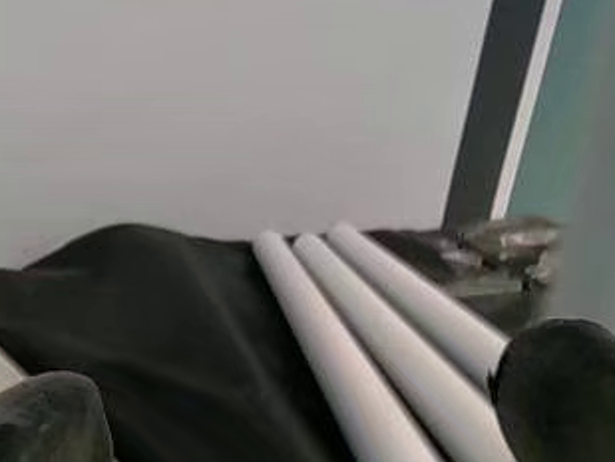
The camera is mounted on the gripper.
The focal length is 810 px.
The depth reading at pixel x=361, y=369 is 0.434 m.
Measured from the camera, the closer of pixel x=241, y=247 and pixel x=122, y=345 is pixel x=122, y=345.
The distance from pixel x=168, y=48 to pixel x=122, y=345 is 0.218 m.
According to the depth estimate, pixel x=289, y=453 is 0.383 m from the camera.
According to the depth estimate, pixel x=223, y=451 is 0.374 m from the camera.
